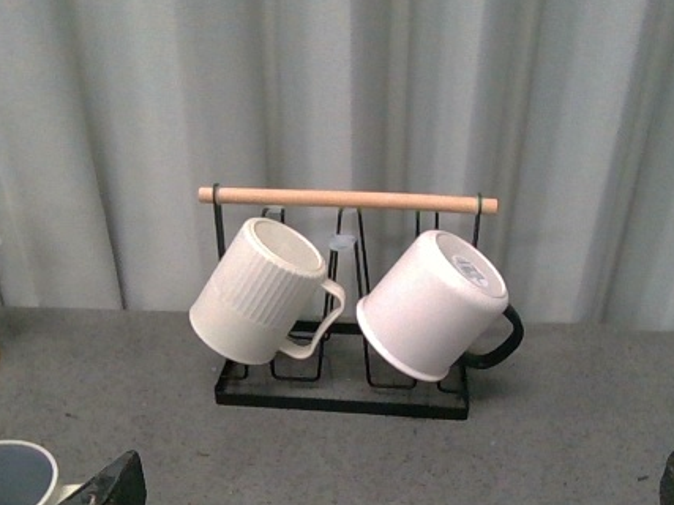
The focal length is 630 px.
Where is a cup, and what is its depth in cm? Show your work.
Pixel: (272, 270)
Endpoints: (233, 360), (309, 242)
Size in pixels = sqrt((309 - 233)^2 + (360 - 242)^2) = 140 px
True size ≈ 11.6 cm
Depth = focal length * true size / size in pixels = 630 * 11.6 / 140 = 52.2 cm
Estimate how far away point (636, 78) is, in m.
0.568
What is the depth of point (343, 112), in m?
0.595
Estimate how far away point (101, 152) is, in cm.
64.4
